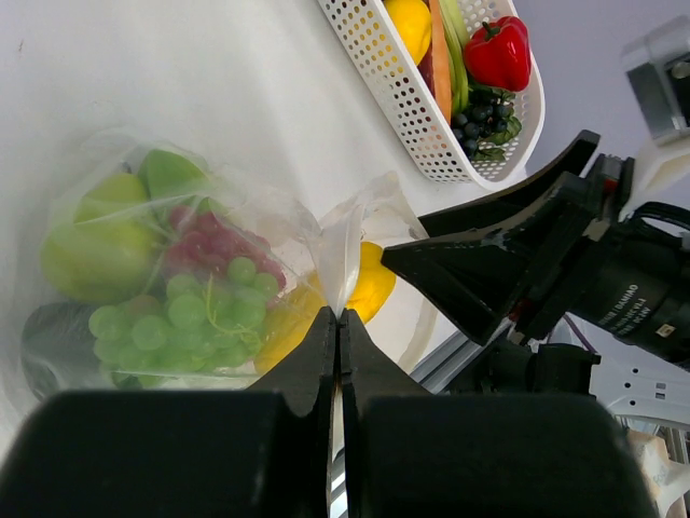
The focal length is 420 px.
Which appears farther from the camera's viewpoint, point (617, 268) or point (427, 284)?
point (427, 284)

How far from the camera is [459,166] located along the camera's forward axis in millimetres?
467

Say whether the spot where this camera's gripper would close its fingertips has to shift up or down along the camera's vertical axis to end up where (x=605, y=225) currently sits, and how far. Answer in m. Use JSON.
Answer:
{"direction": "up", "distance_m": 0.035}

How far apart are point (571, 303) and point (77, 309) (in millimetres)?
306

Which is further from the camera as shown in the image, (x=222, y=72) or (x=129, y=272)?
(x=222, y=72)

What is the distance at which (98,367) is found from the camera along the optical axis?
0.918ft

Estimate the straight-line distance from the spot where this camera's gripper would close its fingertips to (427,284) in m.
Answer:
0.109

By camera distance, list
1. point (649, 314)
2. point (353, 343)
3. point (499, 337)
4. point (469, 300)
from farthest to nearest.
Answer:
point (499, 337) → point (469, 300) → point (649, 314) → point (353, 343)

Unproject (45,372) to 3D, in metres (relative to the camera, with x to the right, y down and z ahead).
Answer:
(-0.201, 0.073, 0.277)

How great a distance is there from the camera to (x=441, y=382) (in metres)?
0.530

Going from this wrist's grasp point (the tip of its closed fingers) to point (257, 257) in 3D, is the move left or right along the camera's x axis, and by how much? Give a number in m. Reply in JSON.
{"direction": "left", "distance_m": 0.060}

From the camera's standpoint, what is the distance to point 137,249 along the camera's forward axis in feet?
0.910

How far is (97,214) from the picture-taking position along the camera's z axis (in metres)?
0.283

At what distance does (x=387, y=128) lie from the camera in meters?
0.499

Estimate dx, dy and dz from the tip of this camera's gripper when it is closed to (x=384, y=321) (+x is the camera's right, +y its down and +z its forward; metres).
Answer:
(0.045, 0.047, 0.335)

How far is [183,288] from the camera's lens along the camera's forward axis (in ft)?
0.879

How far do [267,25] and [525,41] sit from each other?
31.5 centimetres

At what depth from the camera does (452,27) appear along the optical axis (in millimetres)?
530

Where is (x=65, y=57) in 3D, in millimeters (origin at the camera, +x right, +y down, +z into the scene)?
(-201, -146, 297)

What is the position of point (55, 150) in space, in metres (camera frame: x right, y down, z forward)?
(-0.203, -0.079, 0.290)

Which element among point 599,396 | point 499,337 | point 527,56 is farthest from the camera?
point 499,337

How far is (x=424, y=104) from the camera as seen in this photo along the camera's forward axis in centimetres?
42.9

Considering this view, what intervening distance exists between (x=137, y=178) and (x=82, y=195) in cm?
3.8

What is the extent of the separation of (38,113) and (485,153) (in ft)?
1.568

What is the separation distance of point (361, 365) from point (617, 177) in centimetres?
16.7

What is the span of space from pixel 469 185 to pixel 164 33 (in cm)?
42.3
